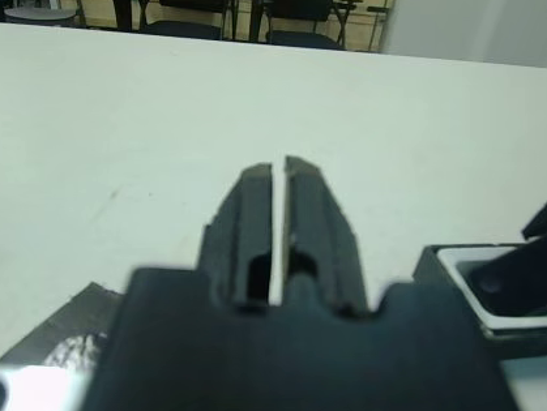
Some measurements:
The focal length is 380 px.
Q: Please report the distance between the lens and the lid near (46, 349). Answer in centimeters.
A: 11.6
Q: I need to know if pixel (115, 180) is closer than 30 centimeters to the camera. Reply YES or NO.
A: YES.
Q: what depth is pixel (22, 16) at
Answer in centimeters.
A: 205.9
Q: distance from camera to pixel (188, 13)? Answer in centimeters.
A: 237.7
